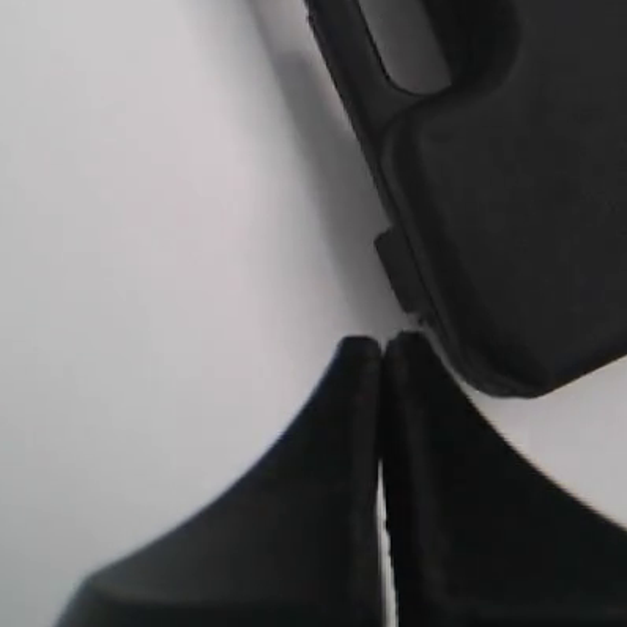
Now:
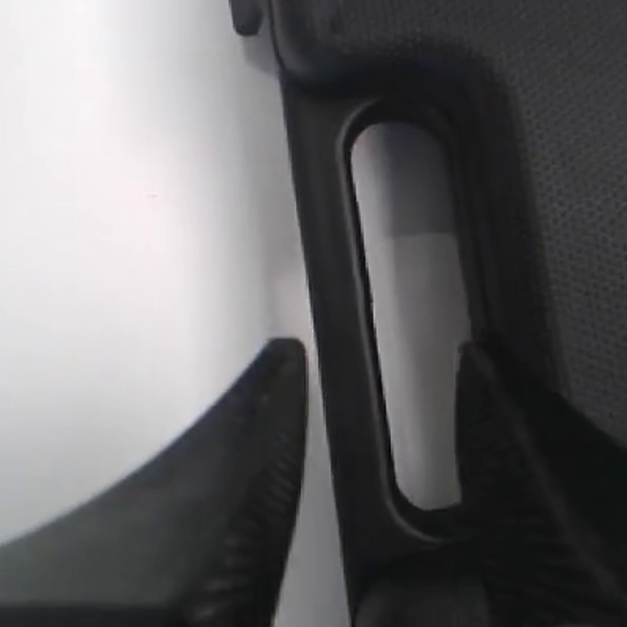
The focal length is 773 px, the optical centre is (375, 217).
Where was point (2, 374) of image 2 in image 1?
[51, 107]
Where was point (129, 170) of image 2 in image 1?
out of view
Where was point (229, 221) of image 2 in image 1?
out of view
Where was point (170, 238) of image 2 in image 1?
out of view
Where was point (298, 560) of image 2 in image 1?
[324, 192]
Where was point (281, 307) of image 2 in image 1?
[260, 8]
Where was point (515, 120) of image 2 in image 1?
out of view
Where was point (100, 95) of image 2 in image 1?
out of view
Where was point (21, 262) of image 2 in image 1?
[39, 17]
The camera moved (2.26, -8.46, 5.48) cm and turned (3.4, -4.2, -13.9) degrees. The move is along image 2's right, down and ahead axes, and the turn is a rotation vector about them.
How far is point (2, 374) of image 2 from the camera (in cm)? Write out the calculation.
Same point in image 1: (51, 107)
Lens distortion: small
With the camera's turn undone = (51, 107) rotated by (-3.4, 4.2, 13.9) degrees = (147, 90)
Shift in y = 90 - 374 = -284 px
Pixels from centre = 90 - 217 = -127 px
Depth = (focal length * move down - pixels from centre * move ahead) / shift = (773 * (-8.46) - (-127) * 5.48) / (-284) = (-6539.58 - (-695.96)) / (-284) = -5843.62 / (-284) = 20.6 cm
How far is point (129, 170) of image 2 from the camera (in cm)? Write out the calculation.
Same point in image 1: out of view, so can't triangulate
Estimated depth ~ 21.7 cm
